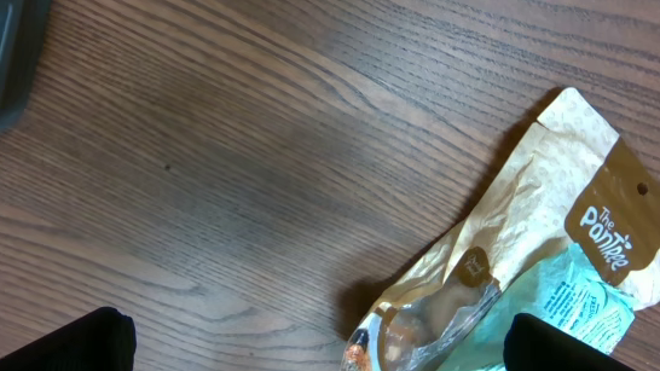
Which sits closer to the camera, the spot at pixel x=116, y=346 or the spot at pixel x=277, y=363, in this frame?

spot at pixel x=116, y=346

What's the distance from my viewpoint to the spot at pixel x=283, y=291 (meters)? A rough figure will do. Leave out the unit.

0.26

So how far away from us is the spot at pixel x=351, y=157 in this picture (meters)? A rough figure will do. Leave out the unit.

0.23

Of the spot at pixel x=288, y=346 and the spot at pixel x=462, y=284, which lies nearer to the camera?

spot at pixel x=462, y=284

Depth estimate for the spot at pixel x=204, y=308, please. I need it in meters. A rough figure will do. Leave out the unit.

0.26

The spot at pixel x=283, y=291 from the spot at pixel x=462, y=284, distance (meters)? A rough figure will do. Leave out the unit.

0.11

